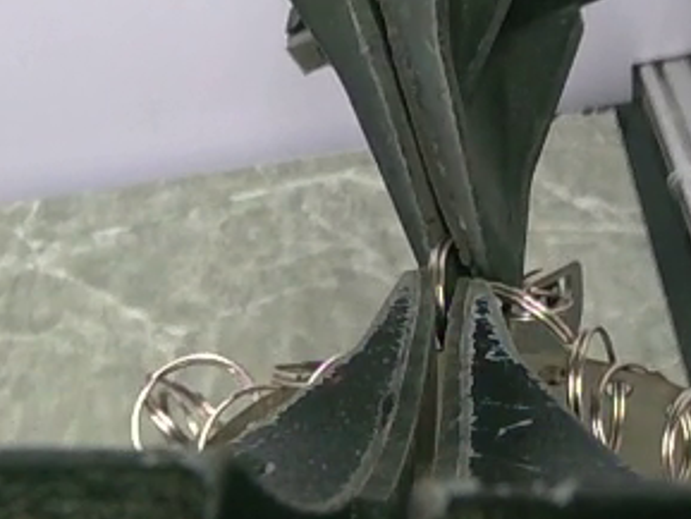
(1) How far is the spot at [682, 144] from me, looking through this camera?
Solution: I'd say 67.1 centimetres.
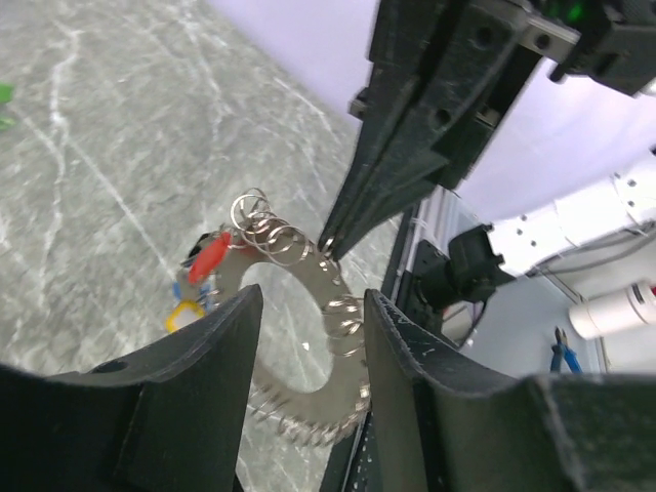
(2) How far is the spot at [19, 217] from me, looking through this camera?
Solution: I'd say 35.8 centimetres.
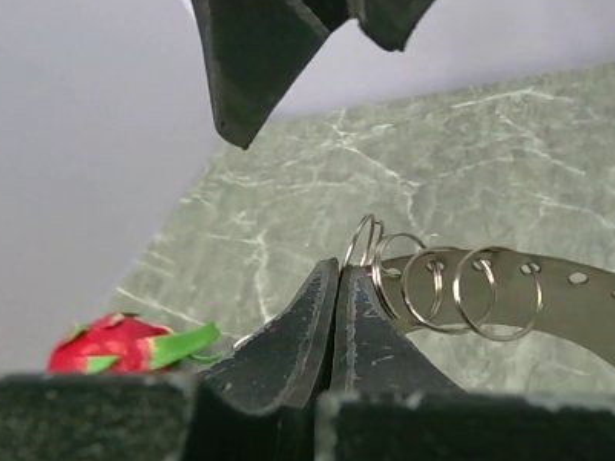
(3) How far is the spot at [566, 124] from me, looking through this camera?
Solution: I'd say 61.2 centimetres.
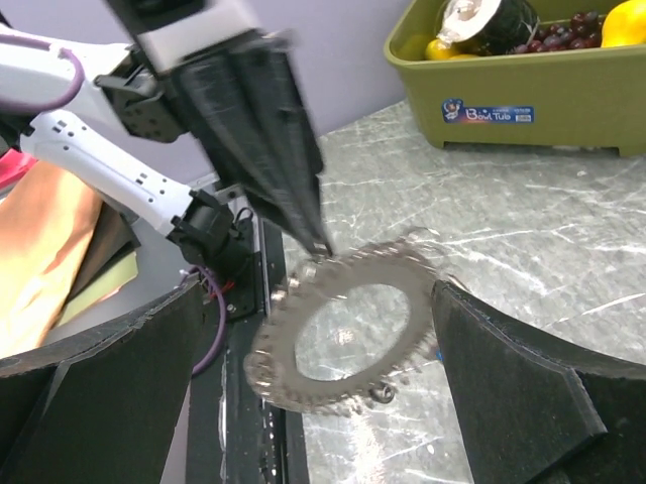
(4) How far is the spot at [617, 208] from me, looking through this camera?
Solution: I'd say 47.4 centimetres.
